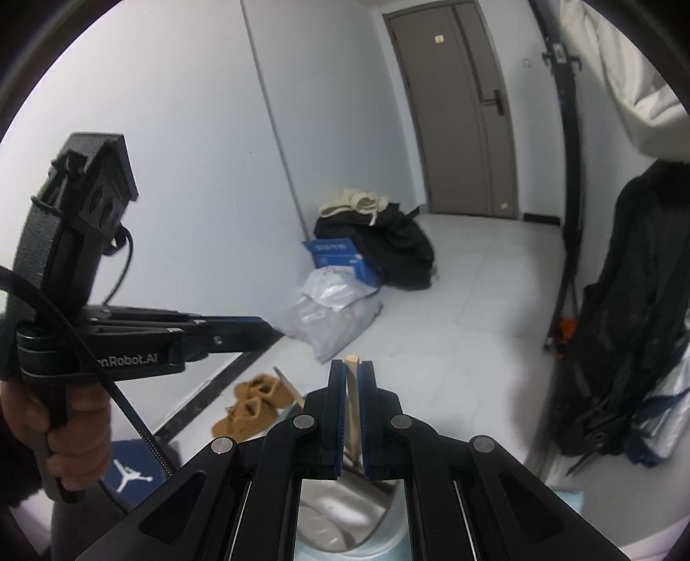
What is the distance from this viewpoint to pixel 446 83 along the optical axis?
1516mm

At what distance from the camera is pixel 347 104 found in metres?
1.344

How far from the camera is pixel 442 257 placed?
157.3cm

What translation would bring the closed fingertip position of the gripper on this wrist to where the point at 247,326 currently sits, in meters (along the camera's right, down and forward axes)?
(-0.063, -0.021, 0.018)

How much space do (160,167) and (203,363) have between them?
2.567ft

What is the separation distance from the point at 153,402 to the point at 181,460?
0.252m

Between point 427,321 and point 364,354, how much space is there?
0.313 metres

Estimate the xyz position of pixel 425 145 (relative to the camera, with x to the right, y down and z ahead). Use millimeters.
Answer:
(636, -1339, 1982)

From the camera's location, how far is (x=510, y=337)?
35.83 inches

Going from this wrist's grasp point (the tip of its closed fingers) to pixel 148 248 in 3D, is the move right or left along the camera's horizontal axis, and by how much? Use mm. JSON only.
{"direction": "left", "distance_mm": 706}

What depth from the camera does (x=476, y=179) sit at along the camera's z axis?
190.8cm

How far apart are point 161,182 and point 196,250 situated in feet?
0.991

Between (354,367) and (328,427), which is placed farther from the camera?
(354,367)

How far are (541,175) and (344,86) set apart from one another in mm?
1592

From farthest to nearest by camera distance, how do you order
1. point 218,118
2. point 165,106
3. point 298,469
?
point 218,118 → point 165,106 → point 298,469

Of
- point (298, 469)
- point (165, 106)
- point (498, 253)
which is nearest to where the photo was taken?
point (298, 469)

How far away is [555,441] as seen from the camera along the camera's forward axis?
290mm

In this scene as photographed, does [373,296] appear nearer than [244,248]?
No

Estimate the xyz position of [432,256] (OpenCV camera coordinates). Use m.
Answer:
(0.384, -0.207, 1.230)

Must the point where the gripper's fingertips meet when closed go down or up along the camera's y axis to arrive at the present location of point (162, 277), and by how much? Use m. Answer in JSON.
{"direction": "up", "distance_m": 0.114}

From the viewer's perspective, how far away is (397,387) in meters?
0.872

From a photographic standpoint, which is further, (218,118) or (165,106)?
(218,118)

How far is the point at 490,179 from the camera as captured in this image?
72.05 inches

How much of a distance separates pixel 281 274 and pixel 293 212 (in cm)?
30.6

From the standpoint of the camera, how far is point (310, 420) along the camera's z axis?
7.7 centimetres

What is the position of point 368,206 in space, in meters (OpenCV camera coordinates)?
(0.070, -0.432, 1.184)

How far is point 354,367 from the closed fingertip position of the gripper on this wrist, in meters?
0.013
